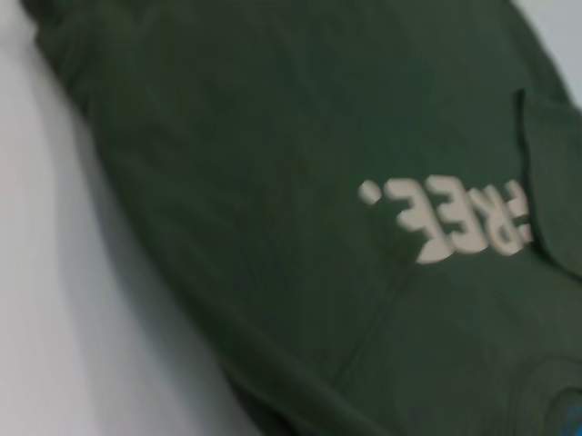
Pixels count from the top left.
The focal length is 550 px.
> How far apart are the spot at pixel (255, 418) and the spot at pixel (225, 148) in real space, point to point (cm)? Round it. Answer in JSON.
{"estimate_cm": 12}
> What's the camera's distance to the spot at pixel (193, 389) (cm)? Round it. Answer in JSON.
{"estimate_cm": 21}
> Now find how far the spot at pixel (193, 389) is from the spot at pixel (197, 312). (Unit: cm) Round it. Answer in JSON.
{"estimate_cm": 3}
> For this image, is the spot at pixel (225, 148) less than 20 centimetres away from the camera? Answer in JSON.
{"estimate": false}
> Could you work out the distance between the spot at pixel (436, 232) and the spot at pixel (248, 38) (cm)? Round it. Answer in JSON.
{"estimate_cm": 16}
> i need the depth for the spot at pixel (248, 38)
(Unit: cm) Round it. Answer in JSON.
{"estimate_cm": 31}
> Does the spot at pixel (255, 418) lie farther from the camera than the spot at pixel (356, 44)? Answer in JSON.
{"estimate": false}
